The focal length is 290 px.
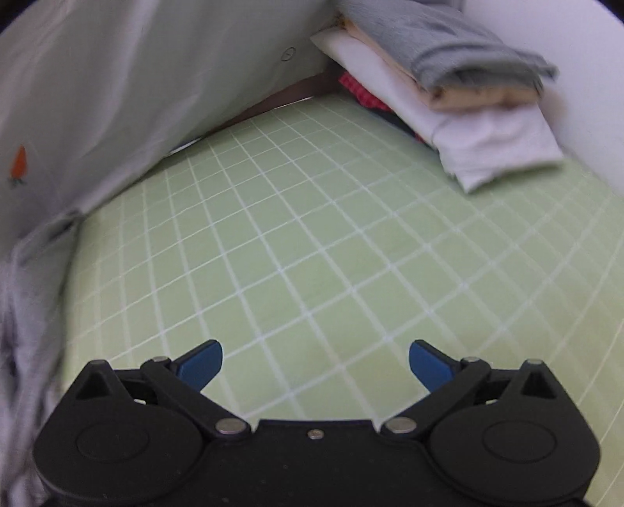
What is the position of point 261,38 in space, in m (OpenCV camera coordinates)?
(-0.078, -0.315, 0.293)

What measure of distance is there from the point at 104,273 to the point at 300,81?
417 mm

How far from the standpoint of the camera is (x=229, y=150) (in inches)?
14.57

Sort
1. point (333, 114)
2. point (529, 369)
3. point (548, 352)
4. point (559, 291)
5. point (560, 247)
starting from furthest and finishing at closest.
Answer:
point (333, 114), point (560, 247), point (559, 291), point (548, 352), point (529, 369)

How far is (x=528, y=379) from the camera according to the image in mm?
67

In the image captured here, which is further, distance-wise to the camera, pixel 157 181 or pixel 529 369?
pixel 157 181

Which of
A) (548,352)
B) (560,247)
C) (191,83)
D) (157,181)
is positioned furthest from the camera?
(157,181)

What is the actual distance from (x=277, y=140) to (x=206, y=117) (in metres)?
0.113

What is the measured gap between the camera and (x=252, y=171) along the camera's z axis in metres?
0.329

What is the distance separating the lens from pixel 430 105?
0.267 metres

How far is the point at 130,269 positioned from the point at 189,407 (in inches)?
10.24

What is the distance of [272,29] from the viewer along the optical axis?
0.945 ft

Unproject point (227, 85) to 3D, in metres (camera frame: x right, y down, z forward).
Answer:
(-0.127, -0.259, 0.328)

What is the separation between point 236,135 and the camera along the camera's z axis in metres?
0.397

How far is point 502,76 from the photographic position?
0.224 metres

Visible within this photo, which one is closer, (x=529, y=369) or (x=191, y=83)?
(x=529, y=369)

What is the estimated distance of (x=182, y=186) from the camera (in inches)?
13.14

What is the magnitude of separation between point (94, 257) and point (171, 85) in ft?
0.780

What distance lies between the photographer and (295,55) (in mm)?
366

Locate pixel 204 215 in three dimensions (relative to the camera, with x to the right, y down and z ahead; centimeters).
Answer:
(-12.4, -6.1, 29.1)

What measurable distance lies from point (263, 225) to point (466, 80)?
0.855ft

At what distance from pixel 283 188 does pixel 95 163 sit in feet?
0.948

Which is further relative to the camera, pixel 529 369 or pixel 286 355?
pixel 286 355
